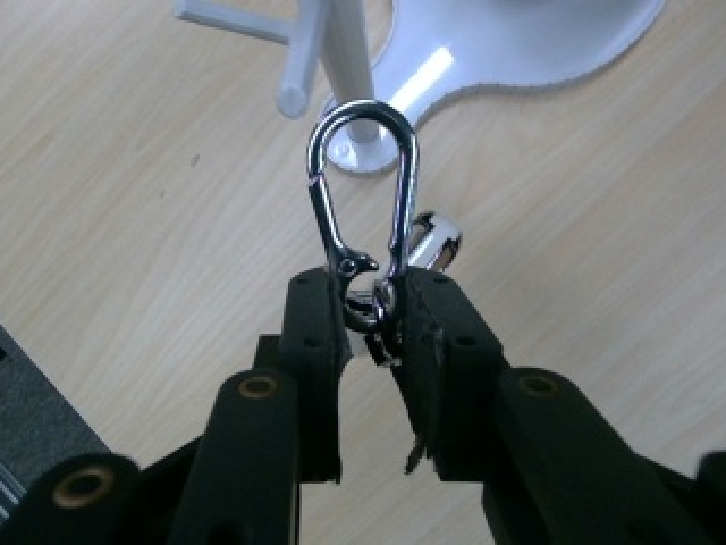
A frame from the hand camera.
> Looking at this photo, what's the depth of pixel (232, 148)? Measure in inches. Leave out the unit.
12.9
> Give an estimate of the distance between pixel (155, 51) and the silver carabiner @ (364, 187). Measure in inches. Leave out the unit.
6.9
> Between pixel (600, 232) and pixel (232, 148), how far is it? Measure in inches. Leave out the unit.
9.5
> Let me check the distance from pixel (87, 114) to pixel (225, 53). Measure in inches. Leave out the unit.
4.3
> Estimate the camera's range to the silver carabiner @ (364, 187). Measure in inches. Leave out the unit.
12.7
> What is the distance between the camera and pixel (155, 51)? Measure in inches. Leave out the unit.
13.0
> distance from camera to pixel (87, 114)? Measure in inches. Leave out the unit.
13.2
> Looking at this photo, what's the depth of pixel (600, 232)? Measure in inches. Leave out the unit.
12.4
